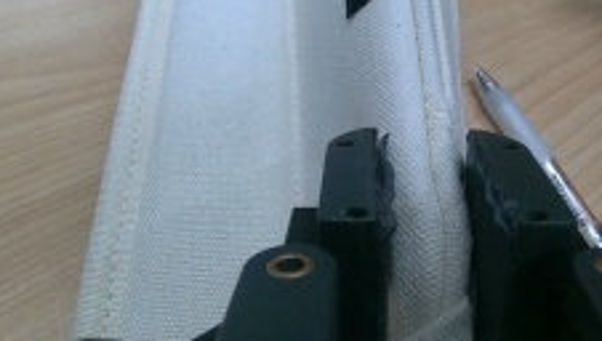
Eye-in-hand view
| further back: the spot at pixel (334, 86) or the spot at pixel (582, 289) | spot at pixel (334, 86) |
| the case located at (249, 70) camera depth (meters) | 0.212 |
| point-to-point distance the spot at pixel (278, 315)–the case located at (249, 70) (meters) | 0.155 |
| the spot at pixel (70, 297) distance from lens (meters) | 0.169 |
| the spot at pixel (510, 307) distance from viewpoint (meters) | 0.081 |
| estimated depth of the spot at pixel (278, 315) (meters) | 0.067 |
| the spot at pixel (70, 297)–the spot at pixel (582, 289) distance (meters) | 0.142 |
